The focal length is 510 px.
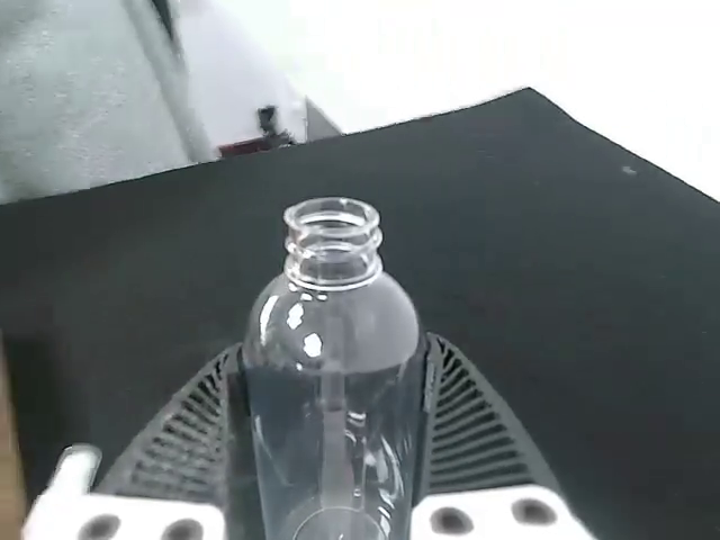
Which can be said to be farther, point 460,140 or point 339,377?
point 460,140

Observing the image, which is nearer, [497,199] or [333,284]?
[333,284]

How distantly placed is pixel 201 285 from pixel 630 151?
0.373 metres

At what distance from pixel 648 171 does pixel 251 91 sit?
0.997 meters

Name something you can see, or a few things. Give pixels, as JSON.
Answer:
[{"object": "clear bottle", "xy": [329, 297]}]

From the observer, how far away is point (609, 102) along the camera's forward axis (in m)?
0.475

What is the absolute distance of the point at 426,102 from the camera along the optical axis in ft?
2.446

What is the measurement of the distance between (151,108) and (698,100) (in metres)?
0.467

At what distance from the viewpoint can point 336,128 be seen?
106.2cm

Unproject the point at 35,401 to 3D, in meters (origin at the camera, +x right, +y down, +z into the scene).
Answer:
(-0.183, 0.079, 0.295)

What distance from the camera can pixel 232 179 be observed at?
1.478 feet

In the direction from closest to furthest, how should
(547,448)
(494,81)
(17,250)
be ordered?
(547,448)
(17,250)
(494,81)

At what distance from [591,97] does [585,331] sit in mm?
284

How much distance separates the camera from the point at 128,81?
455 millimetres

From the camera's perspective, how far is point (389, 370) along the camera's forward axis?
0.113m

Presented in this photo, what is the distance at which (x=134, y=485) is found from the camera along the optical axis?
0.080 meters

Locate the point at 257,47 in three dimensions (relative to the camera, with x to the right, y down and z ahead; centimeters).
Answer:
(-21.2, -48.0, 113.1)

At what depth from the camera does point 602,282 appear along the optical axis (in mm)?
337
